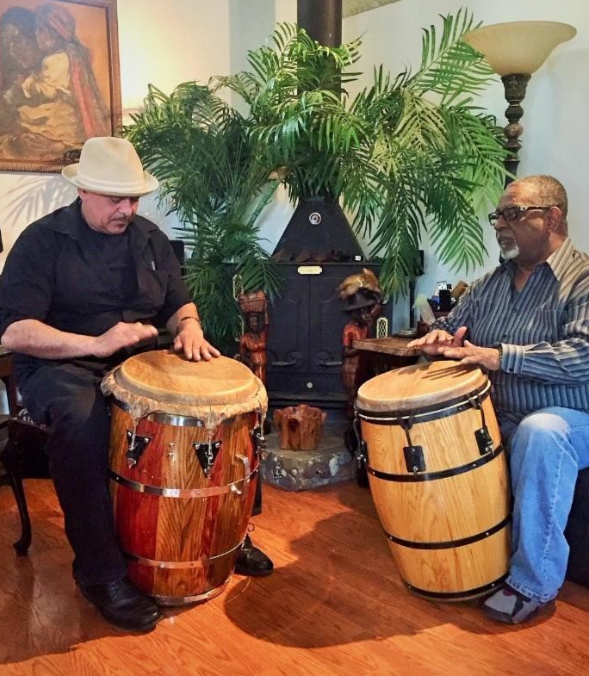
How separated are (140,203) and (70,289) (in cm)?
185

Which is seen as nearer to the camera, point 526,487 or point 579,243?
point 526,487

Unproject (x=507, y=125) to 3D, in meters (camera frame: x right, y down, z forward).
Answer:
(0.96, -0.96, 3.06)

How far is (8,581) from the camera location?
225 centimetres

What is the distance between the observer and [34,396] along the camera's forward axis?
6.79 feet

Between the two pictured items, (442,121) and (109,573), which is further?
(442,121)

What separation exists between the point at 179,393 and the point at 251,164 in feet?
6.21

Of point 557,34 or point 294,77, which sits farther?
point 294,77

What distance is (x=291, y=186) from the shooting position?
3.42m

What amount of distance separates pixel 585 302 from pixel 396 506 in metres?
0.82

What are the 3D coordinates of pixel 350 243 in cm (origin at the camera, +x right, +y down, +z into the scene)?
(28, -48, 343)

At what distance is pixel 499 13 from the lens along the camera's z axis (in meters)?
3.10

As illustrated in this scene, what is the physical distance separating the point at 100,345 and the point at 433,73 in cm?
198

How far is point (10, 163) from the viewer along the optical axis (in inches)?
135

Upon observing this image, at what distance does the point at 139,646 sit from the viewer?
6.15 ft

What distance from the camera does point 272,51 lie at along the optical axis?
128 inches

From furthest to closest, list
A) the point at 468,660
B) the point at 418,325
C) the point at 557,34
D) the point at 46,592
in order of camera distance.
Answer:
the point at 418,325, the point at 557,34, the point at 46,592, the point at 468,660

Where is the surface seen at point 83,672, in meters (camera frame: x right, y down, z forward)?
(-0.54, 0.86, 1.76)

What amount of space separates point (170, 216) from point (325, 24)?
1.38m

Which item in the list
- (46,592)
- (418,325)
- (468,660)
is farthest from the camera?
(418,325)

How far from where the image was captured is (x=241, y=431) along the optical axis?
197 centimetres

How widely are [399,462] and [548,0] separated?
217 centimetres

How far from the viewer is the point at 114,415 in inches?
77.3
